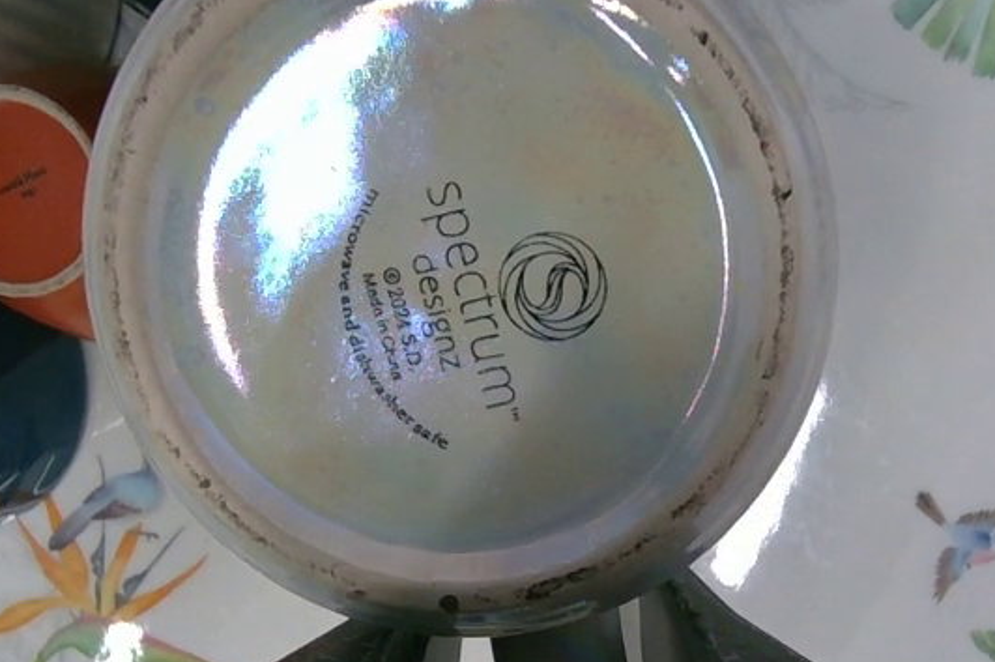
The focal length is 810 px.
[request] Which way along the image's horizontal axis does the mug at [462, 227] need to go to meet the orange cup at [6, 139]? Reply with left or right.
[reply] left
[request] The orange cup at [6, 139] stays put while the mug at [462, 227] is moved to it. Is that move closer to the camera or farther from the camera?
[reply] farther
